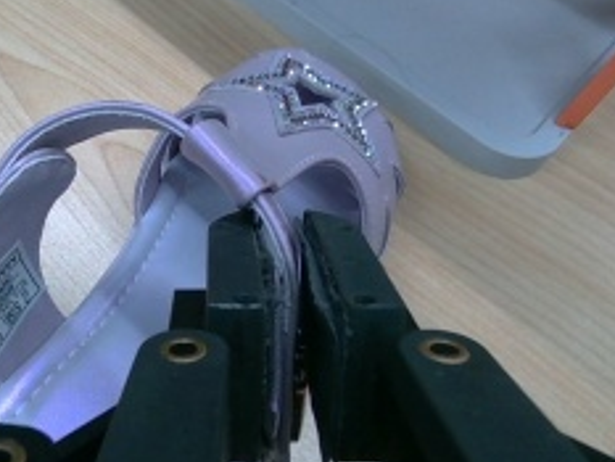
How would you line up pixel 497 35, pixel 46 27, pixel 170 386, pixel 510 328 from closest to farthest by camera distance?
pixel 170 386
pixel 510 328
pixel 46 27
pixel 497 35

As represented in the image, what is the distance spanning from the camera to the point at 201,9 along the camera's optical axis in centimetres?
22.6

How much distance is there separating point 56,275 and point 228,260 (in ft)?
0.30

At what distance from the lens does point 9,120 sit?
180 millimetres

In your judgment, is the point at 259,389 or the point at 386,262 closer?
the point at 259,389

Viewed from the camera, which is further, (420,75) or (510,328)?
(420,75)

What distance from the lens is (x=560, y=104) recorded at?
0.23 m

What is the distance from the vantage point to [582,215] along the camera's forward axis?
213 mm

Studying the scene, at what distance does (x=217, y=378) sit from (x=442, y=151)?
0.17 meters

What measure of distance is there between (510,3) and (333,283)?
216 mm

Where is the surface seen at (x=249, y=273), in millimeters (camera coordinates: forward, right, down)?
(83, -9, 6)

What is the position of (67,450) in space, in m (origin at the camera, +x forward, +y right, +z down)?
(0.059, -0.026, 0.024)

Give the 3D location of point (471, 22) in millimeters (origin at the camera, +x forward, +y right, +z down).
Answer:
(243, 66, -85)

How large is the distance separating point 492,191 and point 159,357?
6.58 inches

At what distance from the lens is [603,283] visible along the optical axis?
200 millimetres

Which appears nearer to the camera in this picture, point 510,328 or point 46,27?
point 510,328

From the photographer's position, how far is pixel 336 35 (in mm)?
219

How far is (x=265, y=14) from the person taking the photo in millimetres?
229

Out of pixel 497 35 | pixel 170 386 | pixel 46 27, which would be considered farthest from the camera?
pixel 497 35

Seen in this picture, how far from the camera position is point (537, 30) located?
9.77 inches

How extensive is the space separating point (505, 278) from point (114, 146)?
0.13 m

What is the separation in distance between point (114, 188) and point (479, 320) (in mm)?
119

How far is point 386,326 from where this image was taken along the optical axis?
0.250ft
